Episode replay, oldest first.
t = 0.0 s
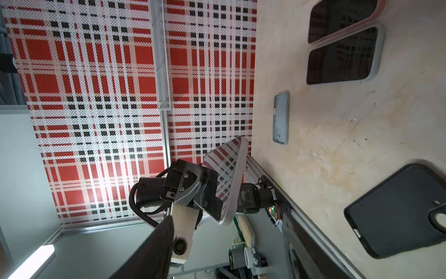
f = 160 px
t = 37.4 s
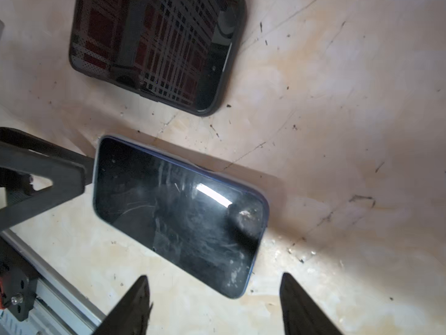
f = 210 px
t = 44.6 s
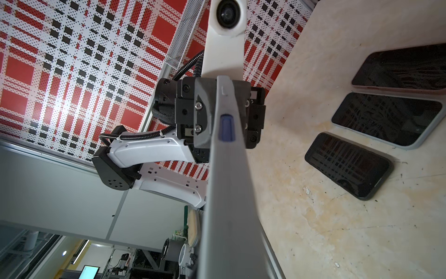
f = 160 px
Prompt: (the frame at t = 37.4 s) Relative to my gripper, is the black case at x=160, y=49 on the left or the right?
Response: left

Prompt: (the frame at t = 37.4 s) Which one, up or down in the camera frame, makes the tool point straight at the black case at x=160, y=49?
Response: up

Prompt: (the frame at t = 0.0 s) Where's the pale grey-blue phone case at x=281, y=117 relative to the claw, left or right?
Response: right

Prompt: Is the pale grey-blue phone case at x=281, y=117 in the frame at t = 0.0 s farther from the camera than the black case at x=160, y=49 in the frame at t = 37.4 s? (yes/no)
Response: yes

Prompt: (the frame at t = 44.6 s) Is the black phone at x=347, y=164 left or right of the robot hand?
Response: right

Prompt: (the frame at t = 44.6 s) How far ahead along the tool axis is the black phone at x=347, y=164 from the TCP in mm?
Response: approx. 173 mm

